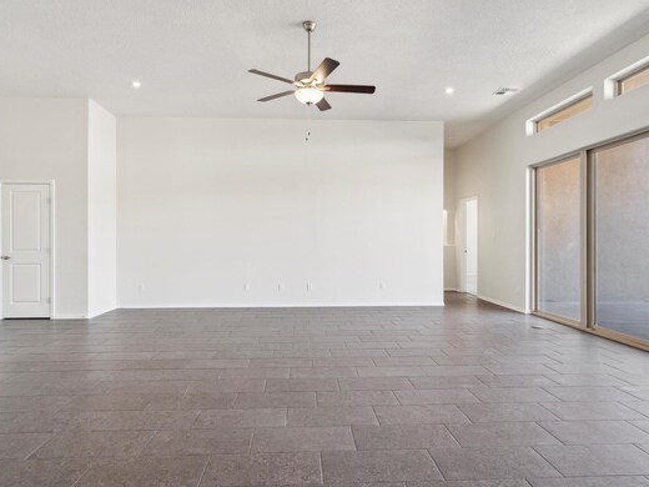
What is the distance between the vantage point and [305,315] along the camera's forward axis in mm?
6406

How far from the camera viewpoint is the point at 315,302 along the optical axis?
23.9 ft

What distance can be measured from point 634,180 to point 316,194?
4666 millimetres

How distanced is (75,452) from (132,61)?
4.43m

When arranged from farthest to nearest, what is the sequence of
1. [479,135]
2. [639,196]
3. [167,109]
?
[479,135]
[167,109]
[639,196]

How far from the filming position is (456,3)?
144 inches

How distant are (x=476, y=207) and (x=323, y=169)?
4098mm

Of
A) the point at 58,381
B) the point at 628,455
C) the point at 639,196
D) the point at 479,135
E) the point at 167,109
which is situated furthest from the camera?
the point at 479,135

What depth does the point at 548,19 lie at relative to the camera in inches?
155

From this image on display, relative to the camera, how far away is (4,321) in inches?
234

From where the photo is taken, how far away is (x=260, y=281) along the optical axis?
23.8 ft

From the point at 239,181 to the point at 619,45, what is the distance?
5758mm

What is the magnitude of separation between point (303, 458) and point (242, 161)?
590 centimetres

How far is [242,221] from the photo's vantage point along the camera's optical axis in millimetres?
7229

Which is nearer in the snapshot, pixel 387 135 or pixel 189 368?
pixel 189 368

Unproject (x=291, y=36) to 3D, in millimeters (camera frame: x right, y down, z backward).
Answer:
(-358, -2225, -4235)

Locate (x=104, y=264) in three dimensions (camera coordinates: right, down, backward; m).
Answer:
(-3.76, 0.35, -6.67)

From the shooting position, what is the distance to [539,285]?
6.48 meters

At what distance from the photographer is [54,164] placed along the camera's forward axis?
6.17 m

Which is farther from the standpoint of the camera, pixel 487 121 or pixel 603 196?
pixel 487 121

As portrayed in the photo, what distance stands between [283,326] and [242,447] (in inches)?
129

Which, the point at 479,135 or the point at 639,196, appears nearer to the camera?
the point at 639,196

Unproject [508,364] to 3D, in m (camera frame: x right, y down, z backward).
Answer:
(1.82, 1.19, -3.90)
